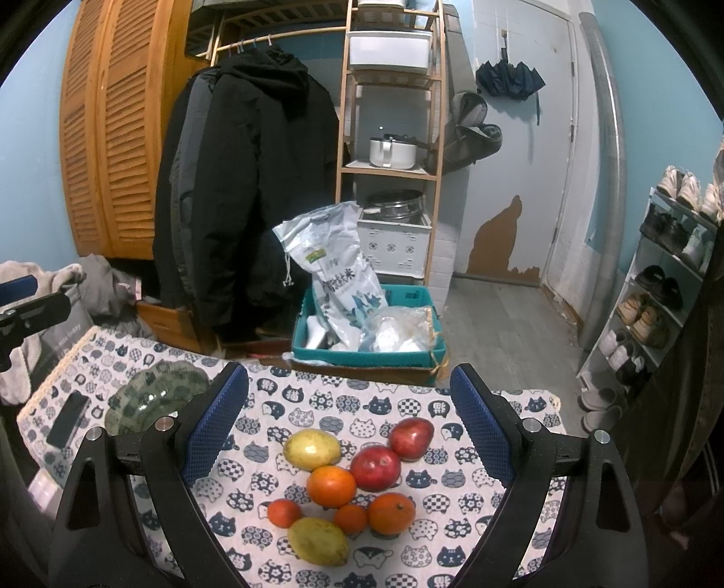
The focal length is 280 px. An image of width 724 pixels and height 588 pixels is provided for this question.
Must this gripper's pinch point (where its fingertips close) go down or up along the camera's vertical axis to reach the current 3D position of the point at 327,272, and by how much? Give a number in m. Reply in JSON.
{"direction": "up", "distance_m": 0.082}

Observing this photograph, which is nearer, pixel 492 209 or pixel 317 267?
pixel 317 267

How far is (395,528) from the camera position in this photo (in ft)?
0.812

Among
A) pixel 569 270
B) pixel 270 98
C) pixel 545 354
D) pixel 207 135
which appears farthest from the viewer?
pixel 569 270

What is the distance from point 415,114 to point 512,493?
1108mm

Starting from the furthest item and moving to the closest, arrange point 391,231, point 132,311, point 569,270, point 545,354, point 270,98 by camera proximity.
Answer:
point 569,270 → point 545,354 → point 132,311 → point 391,231 → point 270,98

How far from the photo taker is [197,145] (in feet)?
1.803

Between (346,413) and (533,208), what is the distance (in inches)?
64.31

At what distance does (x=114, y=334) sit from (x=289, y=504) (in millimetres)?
615

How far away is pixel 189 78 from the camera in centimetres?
56.0

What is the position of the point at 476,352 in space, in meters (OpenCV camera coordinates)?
(0.554, 0.262, 1.116)

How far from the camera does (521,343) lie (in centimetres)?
115.7

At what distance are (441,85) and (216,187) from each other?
0.663 metres

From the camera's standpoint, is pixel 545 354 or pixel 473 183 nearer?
pixel 545 354

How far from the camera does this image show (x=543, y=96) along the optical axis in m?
1.001

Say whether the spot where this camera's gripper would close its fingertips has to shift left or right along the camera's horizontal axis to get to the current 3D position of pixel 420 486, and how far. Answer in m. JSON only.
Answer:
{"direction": "right", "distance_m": 0.103}

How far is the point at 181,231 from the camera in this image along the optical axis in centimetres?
61.7

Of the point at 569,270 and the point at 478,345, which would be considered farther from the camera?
the point at 569,270

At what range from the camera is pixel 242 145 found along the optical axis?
56.3 cm

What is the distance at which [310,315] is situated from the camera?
76.2cm

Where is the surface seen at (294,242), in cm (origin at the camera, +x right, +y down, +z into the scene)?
(-12.1, -10.9, 59.7)

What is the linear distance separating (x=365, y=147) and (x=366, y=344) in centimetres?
73.8

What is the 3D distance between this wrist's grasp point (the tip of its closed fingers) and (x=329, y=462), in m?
0.276

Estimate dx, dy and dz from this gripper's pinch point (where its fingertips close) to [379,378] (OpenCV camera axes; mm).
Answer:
(68, 162, 496)

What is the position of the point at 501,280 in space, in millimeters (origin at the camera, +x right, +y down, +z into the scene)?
(1002, -79, 1655)

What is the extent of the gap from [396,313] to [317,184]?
0.419 metres

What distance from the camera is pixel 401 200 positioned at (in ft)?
2.828
